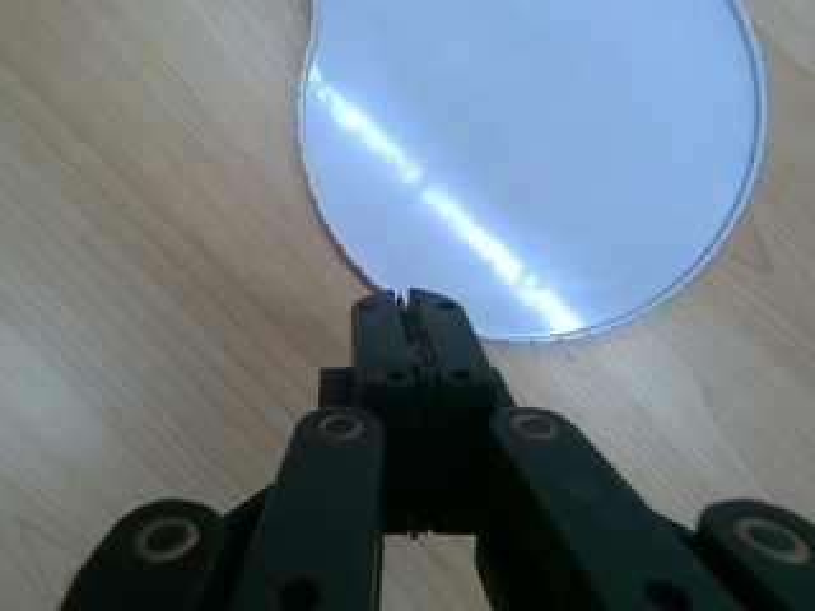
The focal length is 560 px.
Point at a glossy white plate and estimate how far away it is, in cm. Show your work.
Pixel: (531, 133)
Edge pixels: (306, 170), (755, 170)
Span in pixels = 755 - 306 = 449 px
Physical span ≈ 16.4 cm
Depth = focal length * physical span / span in pixels = 560 * 16.4 / 449 = 20.5 cm
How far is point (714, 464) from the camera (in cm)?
21.3
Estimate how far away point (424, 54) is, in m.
0.20
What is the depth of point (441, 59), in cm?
20.4
